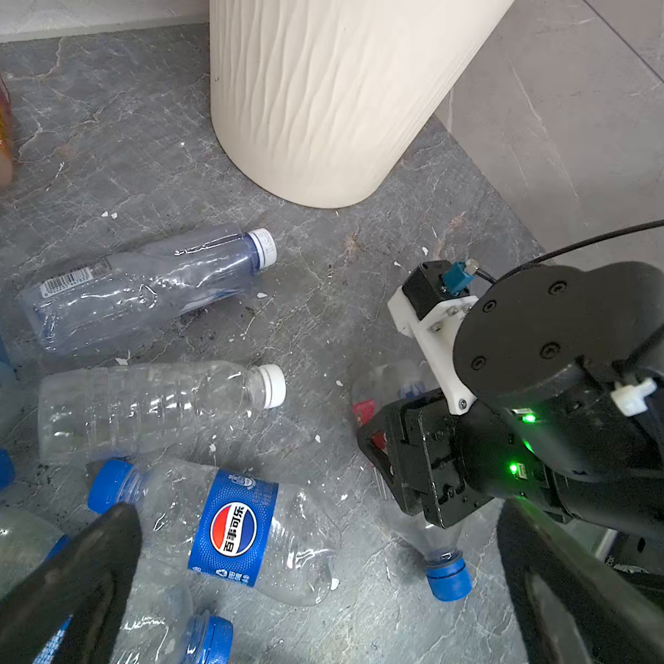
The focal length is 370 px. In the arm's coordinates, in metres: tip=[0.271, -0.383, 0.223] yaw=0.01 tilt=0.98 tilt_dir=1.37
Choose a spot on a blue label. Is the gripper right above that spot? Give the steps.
Blue label: pixel (227, 554)
Where the gripper would land: (243, 527)
Gap right in the image ~ -0.007 m
Gap up in the image ~ -0.013 m
Image right, in the arm's axes = (cos(yaw), sin(yaw)) = (cos(0.01), sin(0.01)) = (1.000, 0.010)
Image up, in the arm's axes = (-sin(yaw), cos(yaw)) = (-0.010, 1.000)
Move = gap right * image right + gap up * image up = -0.007 * (1.000, 0.010) + (-0.013) * (-0.010, 1.000) = (-0.007, -0.013) m
Target = tip + move = (0.271, -0.383) + (-0.007, -0.013) = (0.264, -0.396) m
Length of the move = sqrt((-0.007)**2 + (-0.013)**2) = 0.015 m
Lined up (within 0.02 m)? 0.015 < 0.02, so yes
